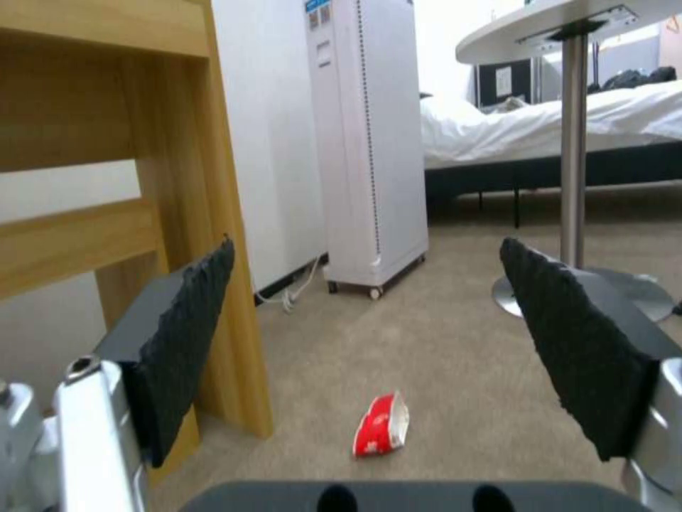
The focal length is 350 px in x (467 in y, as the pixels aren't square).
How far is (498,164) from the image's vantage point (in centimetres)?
209.0

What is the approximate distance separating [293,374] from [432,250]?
1.071 meters

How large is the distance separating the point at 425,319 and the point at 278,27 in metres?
1.269

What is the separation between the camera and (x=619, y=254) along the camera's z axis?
4.714ft

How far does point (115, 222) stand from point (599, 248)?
1806 millimetres

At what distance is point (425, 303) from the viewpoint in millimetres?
1314

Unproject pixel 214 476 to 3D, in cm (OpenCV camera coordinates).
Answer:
(-27.7, 35.6, 73.2)

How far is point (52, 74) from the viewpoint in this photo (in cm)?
72.2

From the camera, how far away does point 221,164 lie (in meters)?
0.702

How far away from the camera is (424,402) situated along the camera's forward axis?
835 mm

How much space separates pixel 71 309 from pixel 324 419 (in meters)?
0.800

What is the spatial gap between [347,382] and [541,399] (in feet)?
1.549

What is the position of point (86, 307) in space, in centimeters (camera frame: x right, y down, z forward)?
(-78.5, 12.3, 104.2)

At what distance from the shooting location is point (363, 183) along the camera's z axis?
51.65 inches

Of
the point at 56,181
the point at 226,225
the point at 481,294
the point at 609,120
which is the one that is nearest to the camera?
the point at 226,225

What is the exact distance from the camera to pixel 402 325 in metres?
1.185

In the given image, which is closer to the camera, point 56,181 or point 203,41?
point 203,41

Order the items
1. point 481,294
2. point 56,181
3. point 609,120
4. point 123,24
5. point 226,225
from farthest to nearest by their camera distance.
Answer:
point 609,120 → point 481,294 → point 56,181 → point 226,225 → point 123,24

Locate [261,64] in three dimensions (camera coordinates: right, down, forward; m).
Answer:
(-0.387, -0.666, 1.620)

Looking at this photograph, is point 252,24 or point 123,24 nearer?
point 123,24

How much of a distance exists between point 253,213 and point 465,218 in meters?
1.480

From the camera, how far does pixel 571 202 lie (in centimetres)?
105.7

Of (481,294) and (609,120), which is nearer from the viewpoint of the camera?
(481,294)
